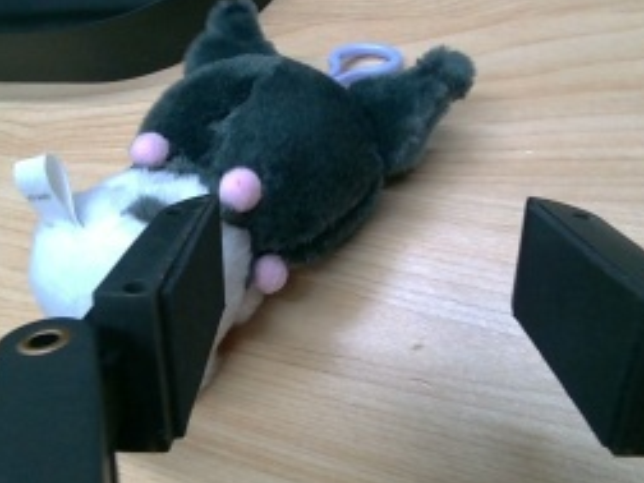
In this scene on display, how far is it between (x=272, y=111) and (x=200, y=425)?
0.275 feet

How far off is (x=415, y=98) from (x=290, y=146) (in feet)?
0.162

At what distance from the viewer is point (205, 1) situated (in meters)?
0.232

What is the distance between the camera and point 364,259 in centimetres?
16.4

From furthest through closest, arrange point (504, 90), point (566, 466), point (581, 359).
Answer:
point (504, 90) → point (566, 466) → point (581, 359)

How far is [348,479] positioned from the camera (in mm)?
131

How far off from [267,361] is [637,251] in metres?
0.101

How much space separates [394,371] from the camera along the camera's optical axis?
0.469 feet

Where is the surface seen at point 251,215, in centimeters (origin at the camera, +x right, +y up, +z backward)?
(-1.6, 0.6, -12.8)

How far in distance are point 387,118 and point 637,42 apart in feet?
0.318

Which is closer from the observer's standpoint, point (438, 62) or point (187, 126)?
point (187, 126)

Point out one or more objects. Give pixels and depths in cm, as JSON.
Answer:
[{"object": "plush toy", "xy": [269, 152], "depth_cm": 12.6}]

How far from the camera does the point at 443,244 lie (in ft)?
0.524

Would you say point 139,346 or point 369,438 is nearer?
point 139,346

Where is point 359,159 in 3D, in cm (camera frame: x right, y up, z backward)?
(1.0, 2.2, -14.6)

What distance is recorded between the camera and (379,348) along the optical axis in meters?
0.147

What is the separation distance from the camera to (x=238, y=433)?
0.144m

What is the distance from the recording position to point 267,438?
0.142 meters
